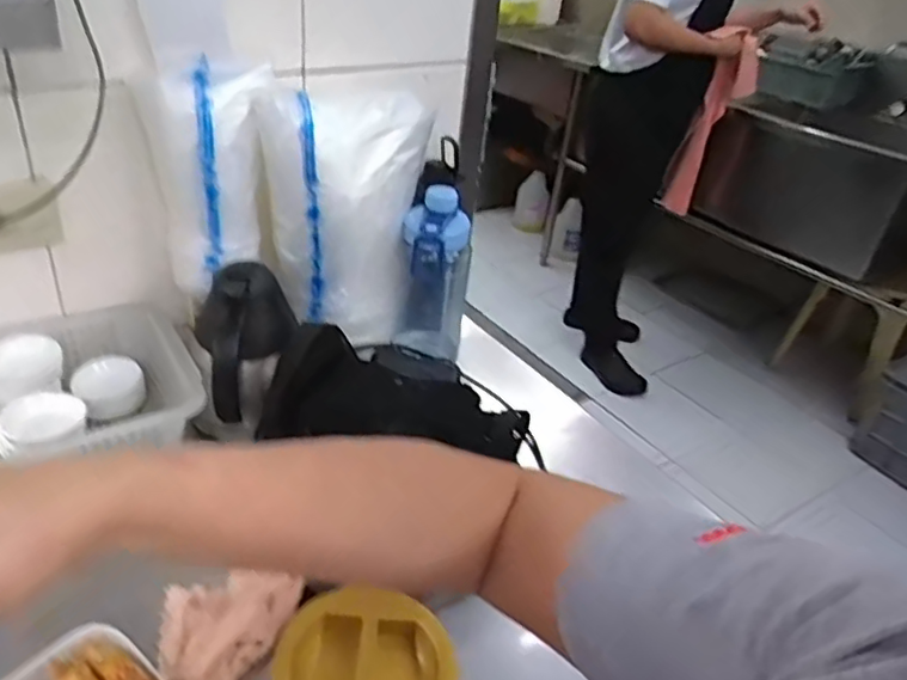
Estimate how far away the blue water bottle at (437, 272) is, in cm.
82.9
